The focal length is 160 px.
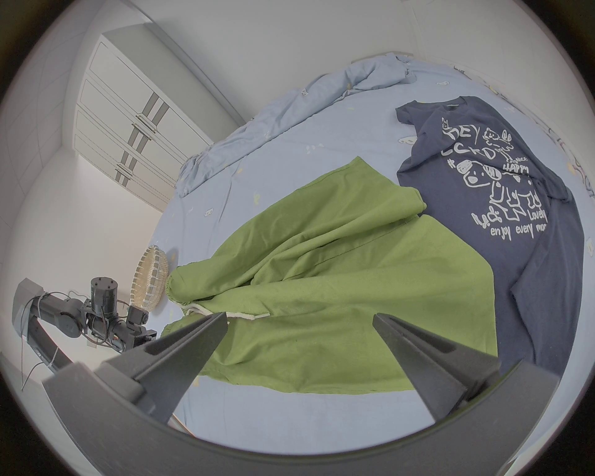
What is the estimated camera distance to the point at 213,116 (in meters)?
1.084

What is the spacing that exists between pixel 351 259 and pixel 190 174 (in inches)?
42.51

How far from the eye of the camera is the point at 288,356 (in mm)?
177

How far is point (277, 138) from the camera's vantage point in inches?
21.11

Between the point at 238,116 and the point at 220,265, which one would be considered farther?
the point at 238,116

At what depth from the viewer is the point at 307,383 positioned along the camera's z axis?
5.99 inches

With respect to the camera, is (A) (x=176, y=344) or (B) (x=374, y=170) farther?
(B) (x=374, y=170)

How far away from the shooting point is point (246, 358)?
7.84 inches

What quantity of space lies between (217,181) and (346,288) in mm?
689

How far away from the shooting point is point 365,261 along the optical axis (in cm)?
18.8

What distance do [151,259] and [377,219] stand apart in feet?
2.714

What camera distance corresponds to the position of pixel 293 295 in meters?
0.169

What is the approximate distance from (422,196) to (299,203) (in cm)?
19.7

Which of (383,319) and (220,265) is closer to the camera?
(383,319)

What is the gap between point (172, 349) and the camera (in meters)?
0.046

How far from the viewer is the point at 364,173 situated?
10.27 inches

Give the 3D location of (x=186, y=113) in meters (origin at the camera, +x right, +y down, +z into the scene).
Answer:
(-0.814, -0.917, 0.847)

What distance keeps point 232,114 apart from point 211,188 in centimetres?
124.1

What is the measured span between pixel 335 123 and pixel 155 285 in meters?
0.742

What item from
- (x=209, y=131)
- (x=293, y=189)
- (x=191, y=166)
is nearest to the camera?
(x=293, y=189)

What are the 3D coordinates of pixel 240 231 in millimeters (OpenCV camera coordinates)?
(-97, -11, 266)

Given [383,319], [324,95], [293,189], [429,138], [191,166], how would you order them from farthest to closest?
1. [191,166]
2. [324,95]
3. [293,189]
4. [429,138]
5. [383,319]

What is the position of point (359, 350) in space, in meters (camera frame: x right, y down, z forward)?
(0.069, 0.122, 0.146)
